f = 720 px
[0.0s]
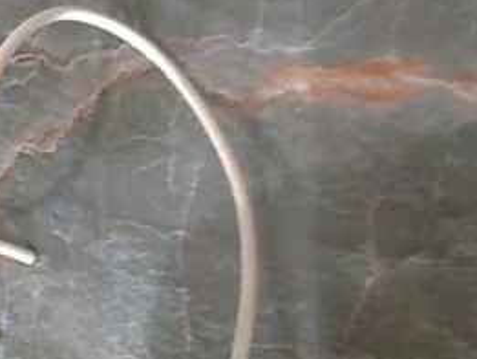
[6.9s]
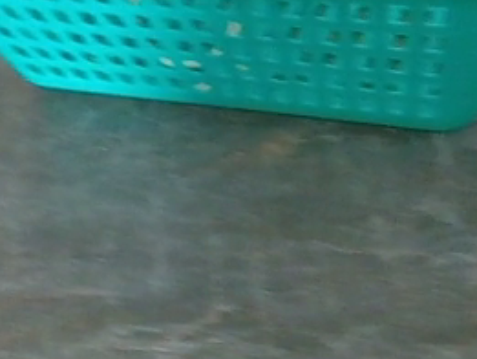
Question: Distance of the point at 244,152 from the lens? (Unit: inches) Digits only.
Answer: 11.0

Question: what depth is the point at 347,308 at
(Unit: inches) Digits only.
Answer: 9.3

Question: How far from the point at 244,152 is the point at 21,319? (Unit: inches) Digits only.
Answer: 4.1

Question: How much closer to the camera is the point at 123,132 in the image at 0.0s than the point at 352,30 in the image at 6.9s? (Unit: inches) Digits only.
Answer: 4.4

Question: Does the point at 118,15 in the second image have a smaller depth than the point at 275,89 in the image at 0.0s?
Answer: No

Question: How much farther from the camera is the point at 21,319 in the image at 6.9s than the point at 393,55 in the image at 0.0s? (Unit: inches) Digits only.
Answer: 6.0

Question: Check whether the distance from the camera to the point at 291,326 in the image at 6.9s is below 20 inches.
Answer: Yes

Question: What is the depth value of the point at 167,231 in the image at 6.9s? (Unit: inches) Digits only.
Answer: 10.3

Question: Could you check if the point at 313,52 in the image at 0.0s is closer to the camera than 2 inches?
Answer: No

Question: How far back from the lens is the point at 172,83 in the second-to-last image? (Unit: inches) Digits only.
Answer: 4.1

